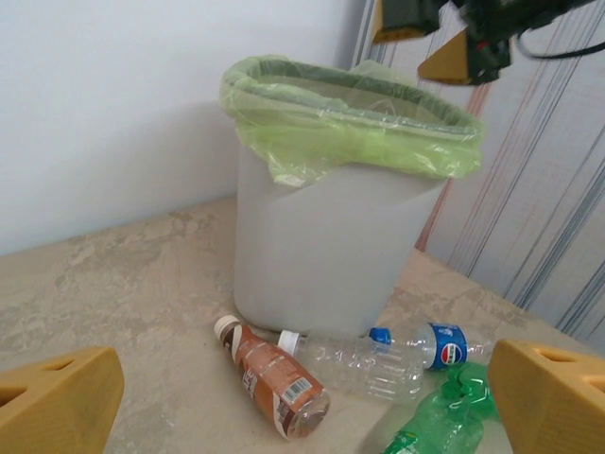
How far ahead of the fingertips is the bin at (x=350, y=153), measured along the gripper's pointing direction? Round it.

Roughly 9 in

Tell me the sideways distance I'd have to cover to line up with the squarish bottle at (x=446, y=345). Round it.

Right 7 in

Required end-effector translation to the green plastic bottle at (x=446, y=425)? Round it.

Right 6 in, down 10 in and forward 6 in

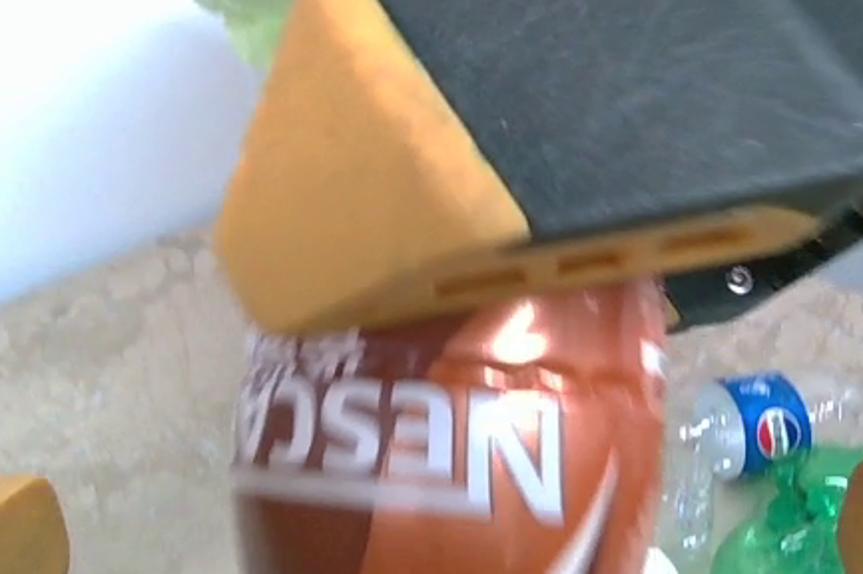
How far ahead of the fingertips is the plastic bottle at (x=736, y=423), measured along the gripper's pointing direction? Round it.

Roughly 11 in

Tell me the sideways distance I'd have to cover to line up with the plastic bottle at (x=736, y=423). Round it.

Right 6 in

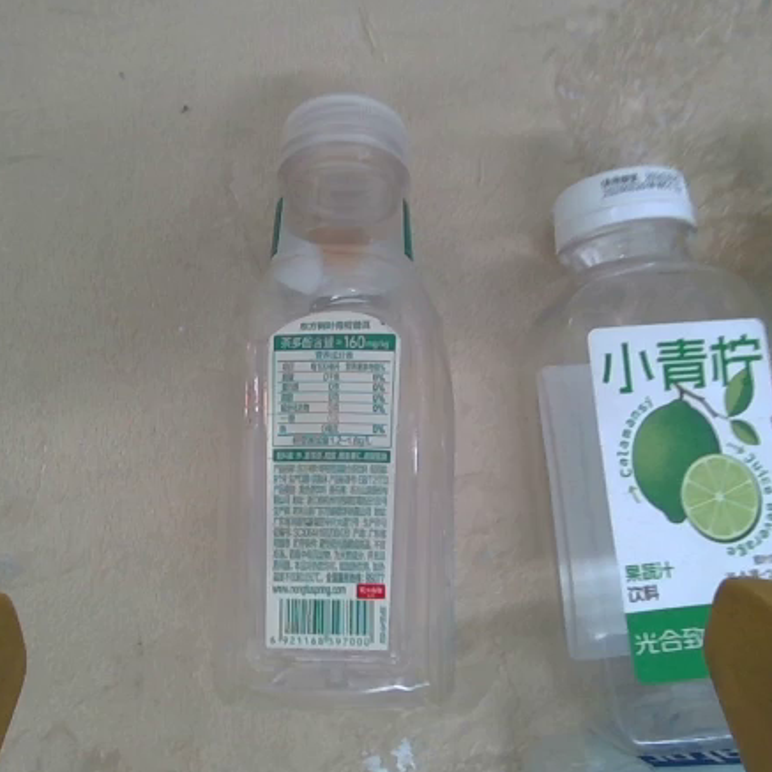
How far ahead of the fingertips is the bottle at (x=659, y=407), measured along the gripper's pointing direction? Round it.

Roughly 4 in

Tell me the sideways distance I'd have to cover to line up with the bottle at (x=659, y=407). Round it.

Right 3 in

